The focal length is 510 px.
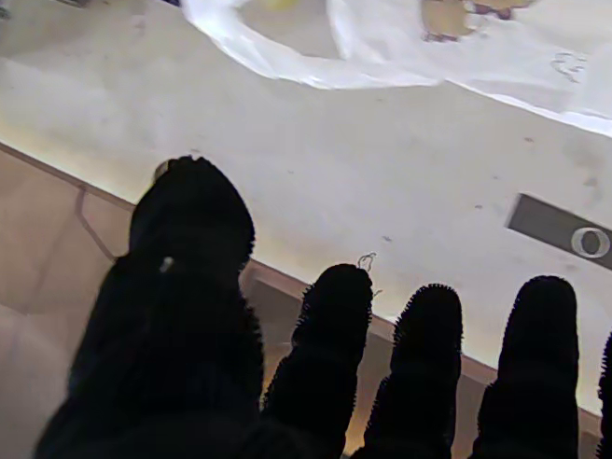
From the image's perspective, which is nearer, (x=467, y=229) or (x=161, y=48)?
(x=467, y=229)

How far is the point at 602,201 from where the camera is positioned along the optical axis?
1.476ft

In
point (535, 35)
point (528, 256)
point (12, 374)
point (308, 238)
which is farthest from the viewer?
point (12, 374)

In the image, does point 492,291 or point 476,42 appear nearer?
point 476,42

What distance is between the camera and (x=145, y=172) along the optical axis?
585 millimetres

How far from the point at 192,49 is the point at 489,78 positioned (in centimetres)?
41.5

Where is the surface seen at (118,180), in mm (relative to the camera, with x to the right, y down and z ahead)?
(-204, -53, 593)

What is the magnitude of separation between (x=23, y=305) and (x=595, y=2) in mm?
609

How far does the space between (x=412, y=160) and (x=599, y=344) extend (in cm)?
24.4

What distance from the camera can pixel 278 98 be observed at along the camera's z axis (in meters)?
0.56

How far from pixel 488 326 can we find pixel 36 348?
0.48 metres

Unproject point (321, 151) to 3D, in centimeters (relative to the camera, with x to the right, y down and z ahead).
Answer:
(1.8, -7.9, 53.1)

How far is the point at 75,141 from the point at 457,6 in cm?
49.4

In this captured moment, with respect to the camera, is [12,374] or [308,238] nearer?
[308,238]

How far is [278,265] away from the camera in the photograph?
51.7 centimetres

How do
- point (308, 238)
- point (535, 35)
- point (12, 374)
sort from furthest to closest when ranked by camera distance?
point (12, 374) > point (308, 238) > point (535, 35)

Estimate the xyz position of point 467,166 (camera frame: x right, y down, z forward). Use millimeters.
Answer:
(159, -61, 489)

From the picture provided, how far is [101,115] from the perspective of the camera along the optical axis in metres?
0.62

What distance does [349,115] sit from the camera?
1.745 ft

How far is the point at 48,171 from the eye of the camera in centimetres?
63.5

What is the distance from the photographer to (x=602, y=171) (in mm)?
455

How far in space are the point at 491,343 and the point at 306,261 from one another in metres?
0.19

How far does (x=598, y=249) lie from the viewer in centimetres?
44.2
